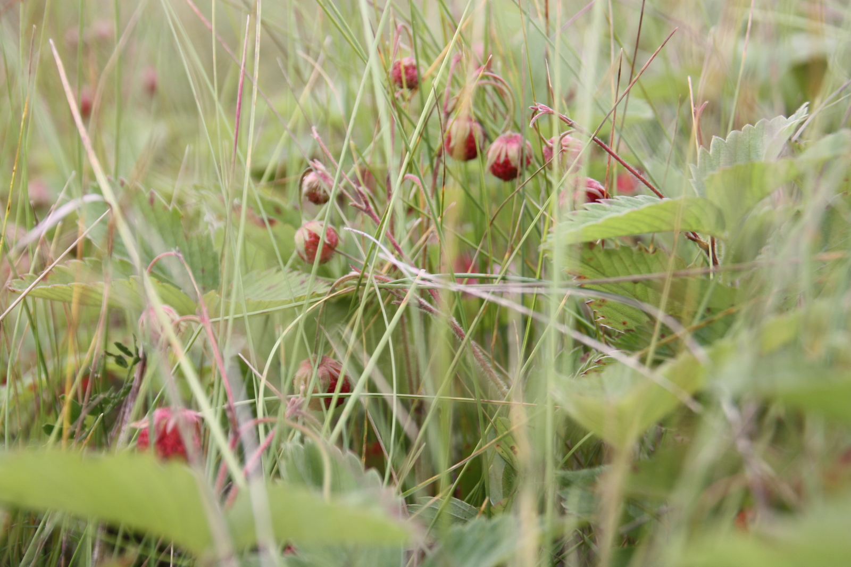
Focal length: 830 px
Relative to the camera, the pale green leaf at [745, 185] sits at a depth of 19.3 cm.
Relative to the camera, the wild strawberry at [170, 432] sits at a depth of 20.0 cm.
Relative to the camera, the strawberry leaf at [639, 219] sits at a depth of 20.0 cm.
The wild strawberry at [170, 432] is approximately 1.6 cm in width.
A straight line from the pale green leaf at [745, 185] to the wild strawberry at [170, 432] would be 14.7 cm long.
